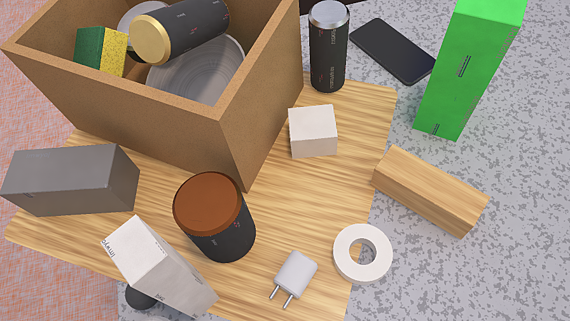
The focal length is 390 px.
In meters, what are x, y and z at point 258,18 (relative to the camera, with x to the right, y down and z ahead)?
(-0.035, -0.186, 0.508)

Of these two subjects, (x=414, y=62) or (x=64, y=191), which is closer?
(x=64, y=191)

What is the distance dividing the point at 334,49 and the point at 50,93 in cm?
38.4

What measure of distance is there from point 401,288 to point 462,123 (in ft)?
0.74

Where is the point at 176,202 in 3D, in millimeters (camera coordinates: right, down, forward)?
(-113, 44, 404)

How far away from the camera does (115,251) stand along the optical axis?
1.007 feet

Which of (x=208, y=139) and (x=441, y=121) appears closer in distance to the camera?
(x=208, y=139)

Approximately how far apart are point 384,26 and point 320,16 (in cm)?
20.7

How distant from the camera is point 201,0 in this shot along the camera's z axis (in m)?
0.46

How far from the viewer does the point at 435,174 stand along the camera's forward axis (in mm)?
464

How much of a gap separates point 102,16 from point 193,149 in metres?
0.27

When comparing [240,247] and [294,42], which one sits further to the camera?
[294,42]

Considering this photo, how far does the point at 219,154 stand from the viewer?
448 millimetres

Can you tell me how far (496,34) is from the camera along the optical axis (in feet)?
1.25

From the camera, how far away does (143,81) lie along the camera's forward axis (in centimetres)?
63.8

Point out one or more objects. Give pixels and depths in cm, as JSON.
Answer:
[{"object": "block", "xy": [429, 191], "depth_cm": 45.4}, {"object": "box", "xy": [72, 180], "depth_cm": 46.9}]

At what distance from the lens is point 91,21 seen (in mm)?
549

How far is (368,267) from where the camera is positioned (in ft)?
1.46
